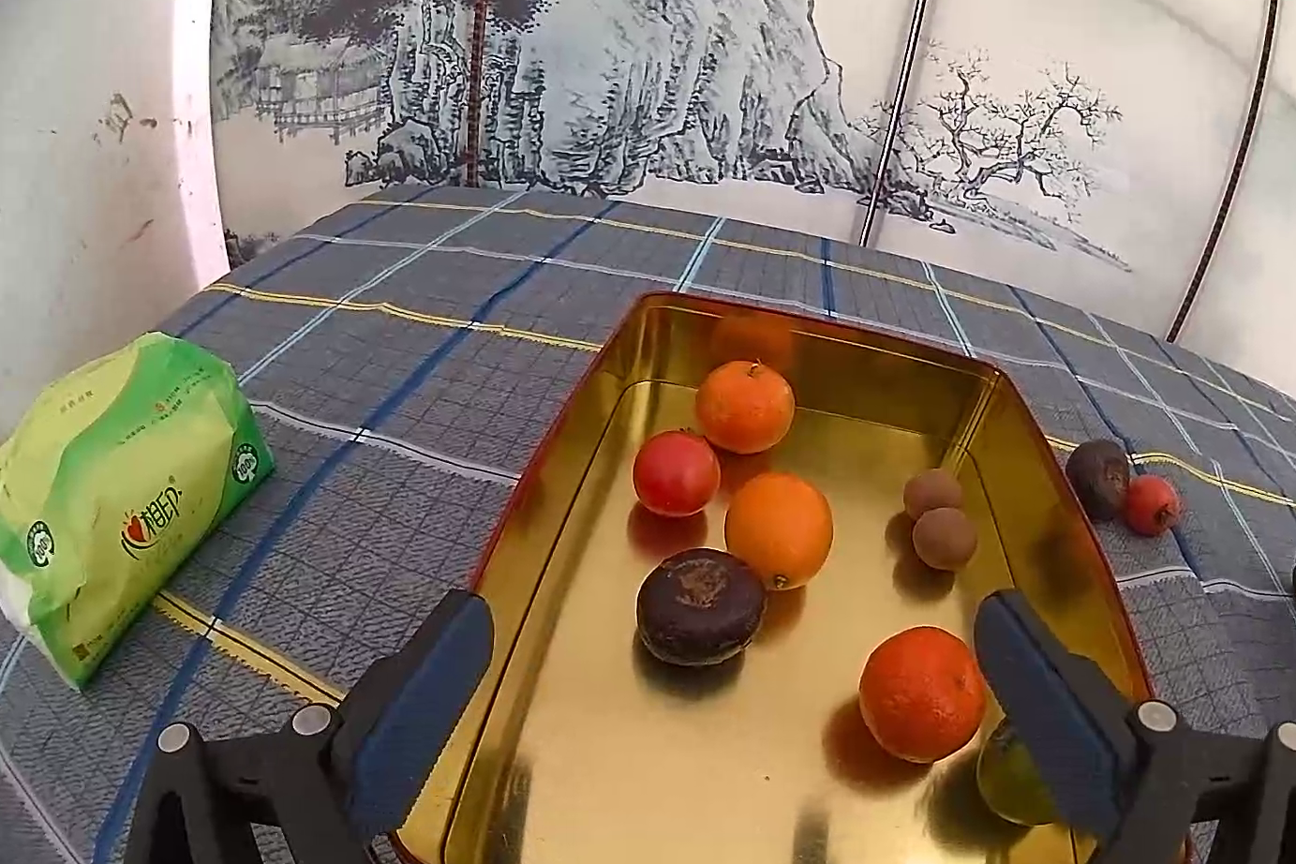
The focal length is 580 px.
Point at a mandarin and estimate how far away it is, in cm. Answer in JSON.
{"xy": [777, 528], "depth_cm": 17.4}
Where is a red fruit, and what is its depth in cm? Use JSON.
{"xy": [678, 473], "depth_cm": 19.5}
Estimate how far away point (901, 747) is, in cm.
13.0
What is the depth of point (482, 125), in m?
0.57
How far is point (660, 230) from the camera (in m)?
0.48
